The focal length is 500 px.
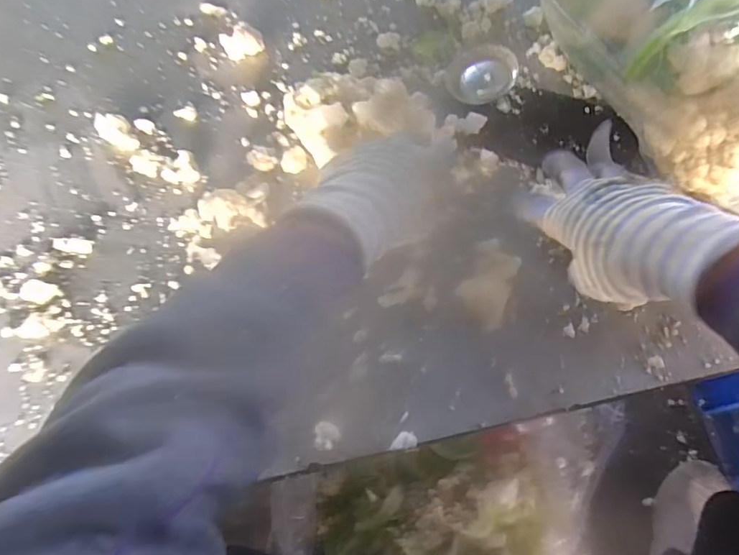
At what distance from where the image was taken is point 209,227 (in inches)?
16.99

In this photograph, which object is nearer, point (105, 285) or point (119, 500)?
point (119, 500)

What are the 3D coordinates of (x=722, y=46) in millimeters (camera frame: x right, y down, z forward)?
(217, -142, 291)

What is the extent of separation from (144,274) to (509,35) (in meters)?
0.399

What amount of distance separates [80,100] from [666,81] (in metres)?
0.511

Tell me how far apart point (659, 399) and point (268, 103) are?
0.585 m

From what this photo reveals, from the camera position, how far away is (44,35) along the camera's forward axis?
0.549 meters

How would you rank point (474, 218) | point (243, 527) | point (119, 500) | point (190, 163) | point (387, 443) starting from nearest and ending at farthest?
point (119, 500) < point (387, 443) < point (474, 218) < point (190, 163) < point (243, 527)

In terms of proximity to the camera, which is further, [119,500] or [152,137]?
[152,137]

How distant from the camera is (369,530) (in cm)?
57.4

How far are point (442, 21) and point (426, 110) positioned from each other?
0.122 metres

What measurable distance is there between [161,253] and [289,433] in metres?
0.189

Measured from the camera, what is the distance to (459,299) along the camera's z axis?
1.237 ft

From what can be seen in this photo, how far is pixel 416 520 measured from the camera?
1.854ft

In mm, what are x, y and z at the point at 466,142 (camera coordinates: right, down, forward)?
(84, -116, 425)

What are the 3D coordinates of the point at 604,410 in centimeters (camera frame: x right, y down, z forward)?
(26.4, 15.0, 54.3)

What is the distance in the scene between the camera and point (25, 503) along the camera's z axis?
0.158m

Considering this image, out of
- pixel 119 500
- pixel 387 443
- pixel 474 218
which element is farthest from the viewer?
pixel 474 218

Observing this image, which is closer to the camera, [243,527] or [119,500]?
[119,500]

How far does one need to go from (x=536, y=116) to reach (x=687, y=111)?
13.0cm

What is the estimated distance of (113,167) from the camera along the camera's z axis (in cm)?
47.0

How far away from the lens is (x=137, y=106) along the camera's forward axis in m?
0.491

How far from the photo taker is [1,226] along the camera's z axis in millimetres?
457
